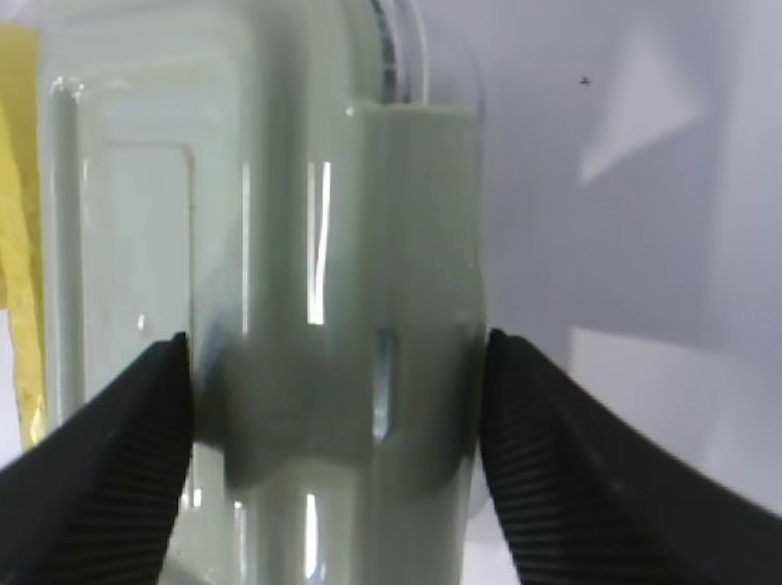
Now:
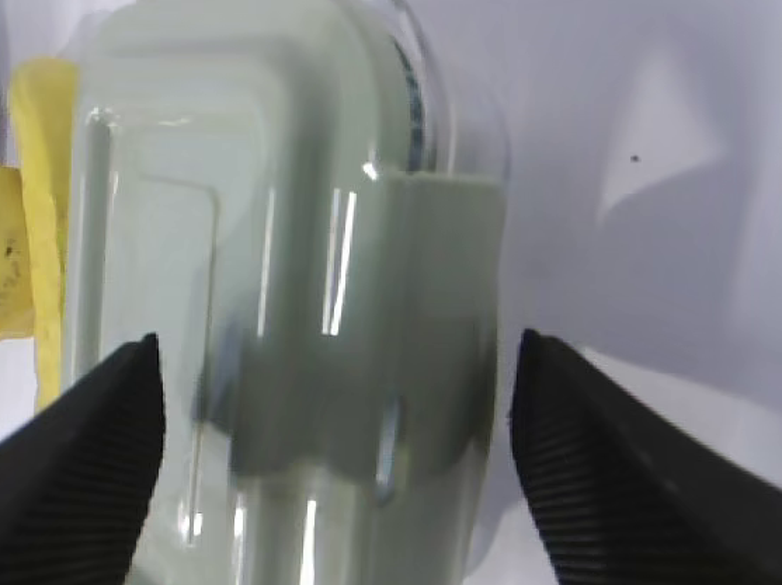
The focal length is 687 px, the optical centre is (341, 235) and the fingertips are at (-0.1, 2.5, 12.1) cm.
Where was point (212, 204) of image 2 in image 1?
[186, 161]
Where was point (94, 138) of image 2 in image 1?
[60, 109]
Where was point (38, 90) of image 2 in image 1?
out of view
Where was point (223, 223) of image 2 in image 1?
[199, 180]
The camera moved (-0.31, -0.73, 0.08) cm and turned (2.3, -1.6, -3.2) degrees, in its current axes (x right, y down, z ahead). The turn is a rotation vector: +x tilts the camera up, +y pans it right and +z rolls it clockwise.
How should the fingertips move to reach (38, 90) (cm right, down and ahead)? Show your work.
In image 1: out of view, so can't triangulate
Estimated depth ~ 24.1 cm
Right of the camera ~ -10.5 cm
Down from the camera ~ -5.0 cm
From the fingertips = (right, down, depth) - fingertips = (-10.5, -5.0, 24.1) - (-0.1, 2.5, 12.1) = (-10.4, -7.5, 12.0) cm
Would the fingertips close on that exact spot? no
